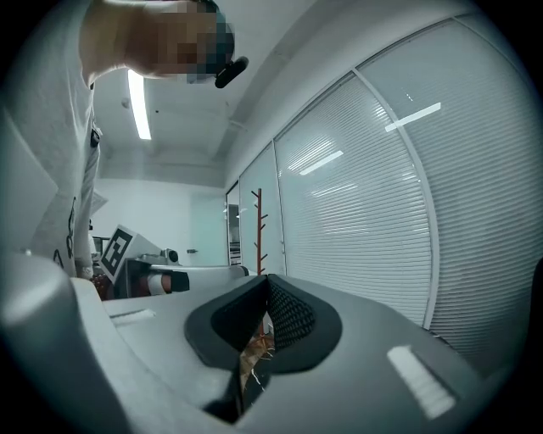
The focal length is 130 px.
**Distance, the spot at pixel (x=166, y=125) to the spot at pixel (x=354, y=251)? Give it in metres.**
Roughly 3.689 m in a straight line.

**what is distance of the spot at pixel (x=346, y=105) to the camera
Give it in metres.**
0.824 m from the camera.

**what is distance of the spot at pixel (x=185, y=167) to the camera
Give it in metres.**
Close to 2.657 m.

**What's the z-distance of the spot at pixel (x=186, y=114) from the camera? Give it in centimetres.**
Close to 188.0 cm.

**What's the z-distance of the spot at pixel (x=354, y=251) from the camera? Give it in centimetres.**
That's 79.2 cm.

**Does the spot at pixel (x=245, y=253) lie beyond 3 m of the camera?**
no

